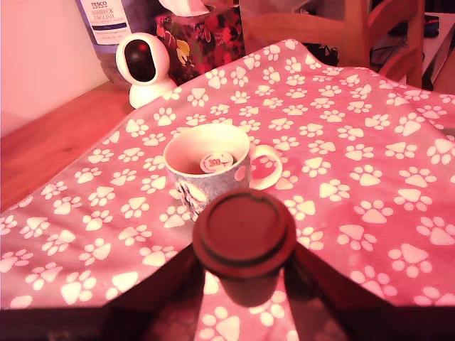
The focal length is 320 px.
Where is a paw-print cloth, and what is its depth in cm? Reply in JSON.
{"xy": [362, 140], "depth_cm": 40.0}
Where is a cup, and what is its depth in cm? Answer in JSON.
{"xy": [220, 149], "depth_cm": 34.3}
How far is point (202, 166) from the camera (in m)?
0.333
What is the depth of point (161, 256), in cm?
30.1
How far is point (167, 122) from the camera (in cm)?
50.0
